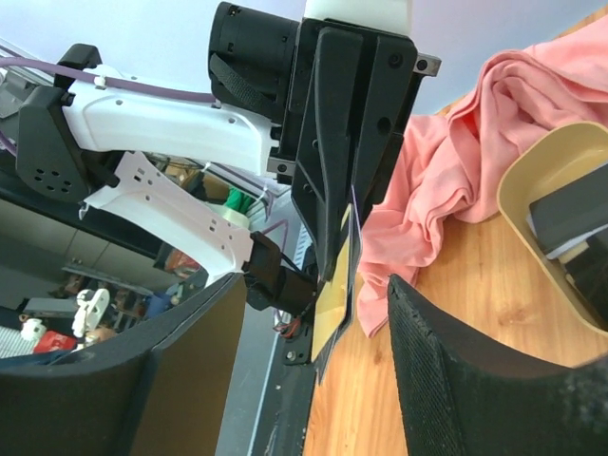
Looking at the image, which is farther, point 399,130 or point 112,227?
point 112,227

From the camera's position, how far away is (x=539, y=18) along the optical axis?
0.48m

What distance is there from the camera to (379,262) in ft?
1.43

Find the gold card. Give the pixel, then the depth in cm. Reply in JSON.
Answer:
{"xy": [332, 290], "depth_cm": 20.0}

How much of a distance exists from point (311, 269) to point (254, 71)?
1.396 ft

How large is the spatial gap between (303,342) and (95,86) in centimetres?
41.2

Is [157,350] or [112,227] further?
[112,227]

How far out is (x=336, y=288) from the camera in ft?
0.64

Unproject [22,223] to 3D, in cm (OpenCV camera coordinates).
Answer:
(-266.8, -4.0, 403.0)

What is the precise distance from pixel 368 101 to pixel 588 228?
225 millimetres

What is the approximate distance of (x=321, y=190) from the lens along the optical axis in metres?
0.22

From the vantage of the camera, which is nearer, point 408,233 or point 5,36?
point 408,233

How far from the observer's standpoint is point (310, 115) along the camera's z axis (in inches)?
8.88

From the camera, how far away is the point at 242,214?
102.7 centimetres

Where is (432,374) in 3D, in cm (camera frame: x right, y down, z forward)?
(2.5, 2.9, 7.9)

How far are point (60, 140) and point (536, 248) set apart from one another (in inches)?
15.91

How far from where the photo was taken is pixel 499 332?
35.2cm

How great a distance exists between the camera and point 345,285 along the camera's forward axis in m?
0.18

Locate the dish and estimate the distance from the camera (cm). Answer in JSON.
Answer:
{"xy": [517, 181], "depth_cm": 36.4}
